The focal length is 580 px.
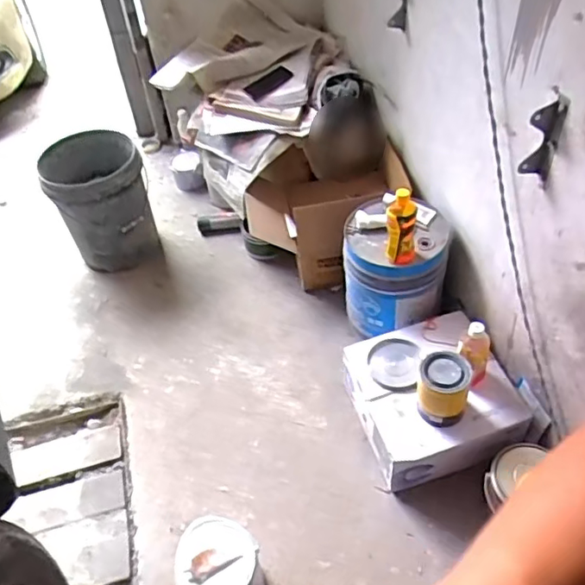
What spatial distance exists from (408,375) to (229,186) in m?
0.866

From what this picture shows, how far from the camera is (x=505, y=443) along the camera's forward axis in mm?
1297

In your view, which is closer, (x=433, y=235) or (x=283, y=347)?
(x=433, y=235)

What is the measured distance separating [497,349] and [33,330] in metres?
1.494

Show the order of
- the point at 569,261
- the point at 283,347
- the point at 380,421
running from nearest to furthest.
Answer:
1. the point at 569,261
2. the point at 380,421
3. the point at 283,347

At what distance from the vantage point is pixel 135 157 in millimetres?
1860

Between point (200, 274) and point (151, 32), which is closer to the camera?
point (200, 274)

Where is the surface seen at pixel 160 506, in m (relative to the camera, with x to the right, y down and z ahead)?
(-0.322, 0.524, 1.407)

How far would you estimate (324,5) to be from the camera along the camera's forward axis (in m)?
2.039

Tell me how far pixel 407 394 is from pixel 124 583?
2.560 feet

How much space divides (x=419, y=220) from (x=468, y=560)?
4.307 ft

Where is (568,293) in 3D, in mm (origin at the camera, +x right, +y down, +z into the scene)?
(521, 2, 1088)

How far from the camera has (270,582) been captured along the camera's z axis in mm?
1241

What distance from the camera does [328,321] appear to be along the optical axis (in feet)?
5.706

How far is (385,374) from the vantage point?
1.412 metres

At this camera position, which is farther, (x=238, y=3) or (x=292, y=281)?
(x=238, y=3)

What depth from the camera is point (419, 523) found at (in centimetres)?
129.2

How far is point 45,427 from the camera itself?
161.4 centimetres

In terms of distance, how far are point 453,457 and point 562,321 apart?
393 mm

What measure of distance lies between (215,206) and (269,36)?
675 mm

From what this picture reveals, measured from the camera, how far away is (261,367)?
1.667 meters

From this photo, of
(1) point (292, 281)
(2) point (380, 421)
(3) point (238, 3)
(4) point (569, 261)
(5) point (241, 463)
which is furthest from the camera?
(3) point (238, 3)

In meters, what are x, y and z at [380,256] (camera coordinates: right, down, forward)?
(0.220, -0.089, 1.430)
